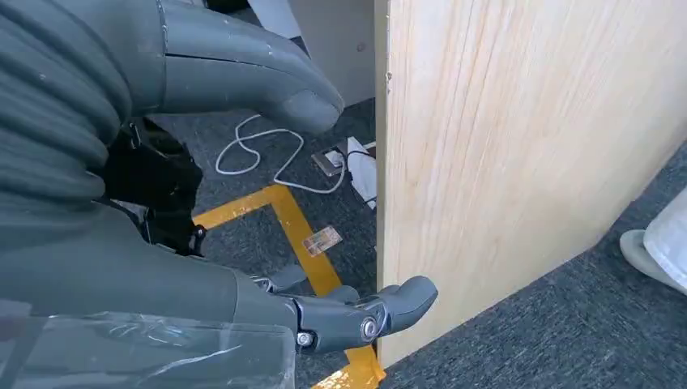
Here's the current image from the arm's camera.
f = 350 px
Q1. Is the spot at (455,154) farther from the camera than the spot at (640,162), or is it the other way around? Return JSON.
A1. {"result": "spot at (640,162)"}

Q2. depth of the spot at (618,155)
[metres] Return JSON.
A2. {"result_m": 0.484}

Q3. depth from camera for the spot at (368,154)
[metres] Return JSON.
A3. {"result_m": 0.861}

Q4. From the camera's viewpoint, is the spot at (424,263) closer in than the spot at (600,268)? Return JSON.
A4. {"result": true}

